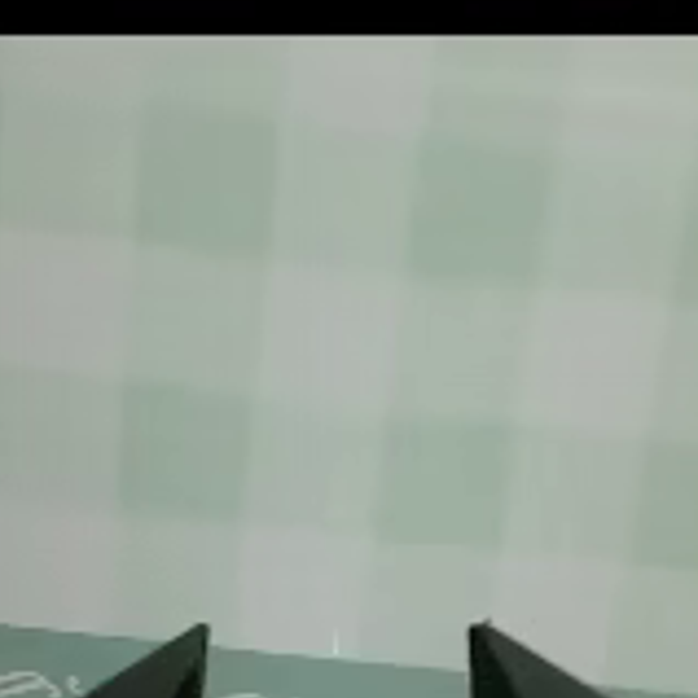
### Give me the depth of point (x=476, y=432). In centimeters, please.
31.7

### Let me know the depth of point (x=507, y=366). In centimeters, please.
31.6

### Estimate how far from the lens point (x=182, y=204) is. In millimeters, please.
307

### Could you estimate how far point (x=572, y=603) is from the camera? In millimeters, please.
322

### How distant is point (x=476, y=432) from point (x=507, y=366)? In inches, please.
0.9

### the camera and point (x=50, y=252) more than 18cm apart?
yep

